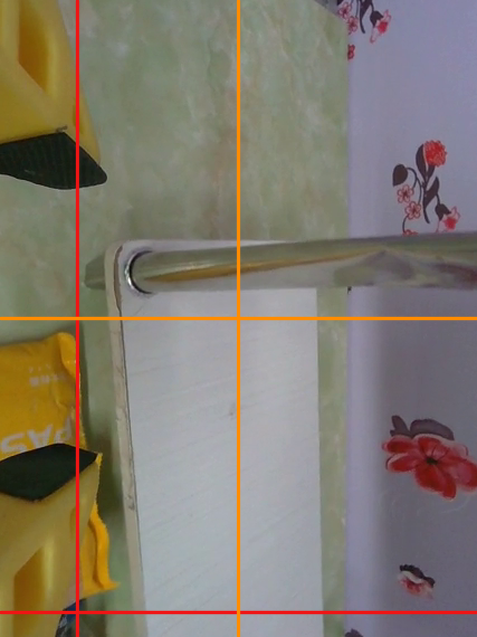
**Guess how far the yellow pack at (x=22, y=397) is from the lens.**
10.4 inches

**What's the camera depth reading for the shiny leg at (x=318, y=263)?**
6.5 inches

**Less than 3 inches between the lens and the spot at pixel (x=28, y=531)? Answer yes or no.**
Yes

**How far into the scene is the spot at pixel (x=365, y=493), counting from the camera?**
22.3 inches

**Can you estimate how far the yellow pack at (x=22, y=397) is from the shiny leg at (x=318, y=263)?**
7.9 inches

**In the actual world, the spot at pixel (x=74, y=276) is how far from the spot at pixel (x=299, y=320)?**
7.4 inches

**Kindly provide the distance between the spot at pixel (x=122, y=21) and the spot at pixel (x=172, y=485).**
13.3 inches

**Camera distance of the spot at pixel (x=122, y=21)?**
12.6 inches

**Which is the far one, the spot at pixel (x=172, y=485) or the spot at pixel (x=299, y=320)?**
The spot at pixel (x=299, y=320)

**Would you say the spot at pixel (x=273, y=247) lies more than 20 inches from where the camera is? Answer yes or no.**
No

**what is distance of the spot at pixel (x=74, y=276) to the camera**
12.1 inches

